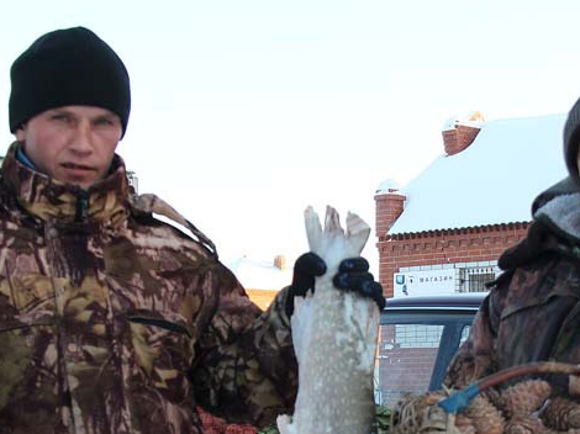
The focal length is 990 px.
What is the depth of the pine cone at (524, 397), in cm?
225.0
